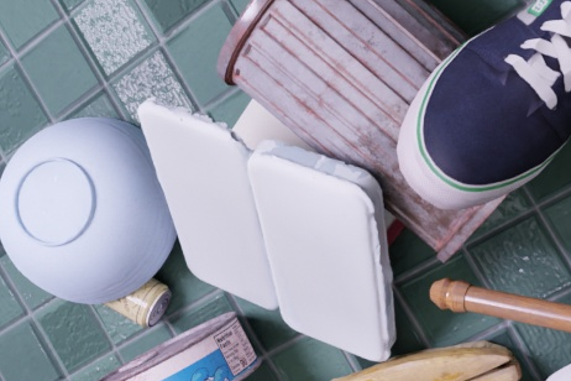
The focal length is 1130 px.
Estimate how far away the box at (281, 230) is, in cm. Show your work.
Edge pixels: (144, 101), (385, 360)
Physical size ≈ 24.7 cm
Size in pixels = √((385 − 144)² + (360 − 101)²) = 354 px
Distance = focal length × physical size ÷ size in pixels = 1130 × 24.7 ÷ 354 = 78.8 cm
